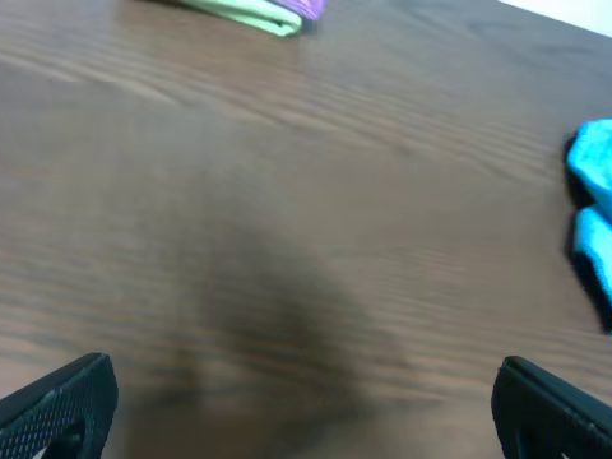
Depth order question: does the spot at pixel (348, 147) come after the spot at pixel (156, 216) going away from the camera? (yes/no)
=> Yes.
What's the length of the vector from the spot at pixel (156, 216) to the spot at pixel (348, 147) (inches)? Roughly is fine.
=> About 6 in.
From this vantage point, how far off is the spot at pixel (87, 408) (inches)? Roughly is fine.
=> About 3 in.
How far is the spot at pixel (589, 282) from me, looking through this camera (inches)? Roughly is fine.
=> About 12 in.
Work out how far the spot at pixel (462, 94) is from the camera's viewpoint. I need it in inches. Roughly is fine.
=> About 15 in.
I'm wondering how far the spot at pixel (589, 282) is from the spot at pixel (87, 408). I need it in inches. Roughly is fine.
=> About 13 in.
